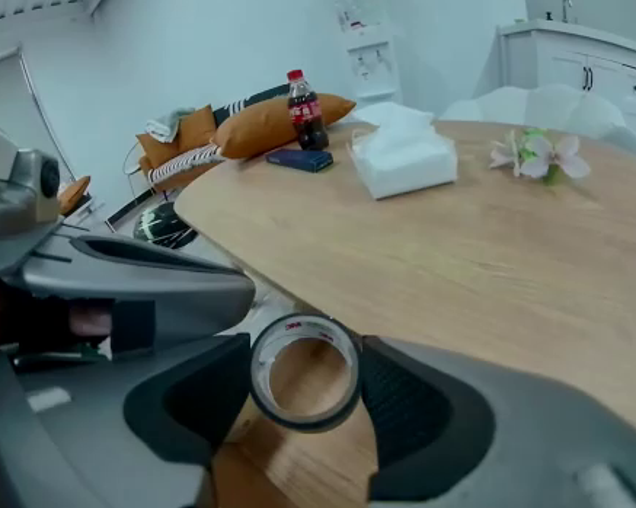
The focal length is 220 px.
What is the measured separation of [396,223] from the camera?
0.192 meters

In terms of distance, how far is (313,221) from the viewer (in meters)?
0.227

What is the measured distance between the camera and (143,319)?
2.62 inches

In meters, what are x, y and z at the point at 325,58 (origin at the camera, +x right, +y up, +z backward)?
(0.069, 1.372, -1.209)

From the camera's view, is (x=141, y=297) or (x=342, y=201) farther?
(x=342, y=201)

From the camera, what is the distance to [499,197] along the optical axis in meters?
0.178

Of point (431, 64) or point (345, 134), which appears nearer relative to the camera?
point (345, 134)

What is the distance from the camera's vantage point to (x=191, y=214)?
1.102ft

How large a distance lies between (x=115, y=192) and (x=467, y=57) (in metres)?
3.659

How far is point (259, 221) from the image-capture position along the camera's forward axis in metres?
0.256

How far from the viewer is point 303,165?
13.23 inches

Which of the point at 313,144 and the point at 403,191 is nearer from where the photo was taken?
the point at 403,191

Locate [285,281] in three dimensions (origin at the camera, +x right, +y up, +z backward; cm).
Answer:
(-2.5, -2.2, -17.5)

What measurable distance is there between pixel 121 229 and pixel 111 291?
2930 mm

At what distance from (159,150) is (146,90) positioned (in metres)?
0.926

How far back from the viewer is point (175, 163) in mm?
1591

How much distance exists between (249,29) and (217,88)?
1.990 feet

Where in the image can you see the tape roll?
[304, 370]
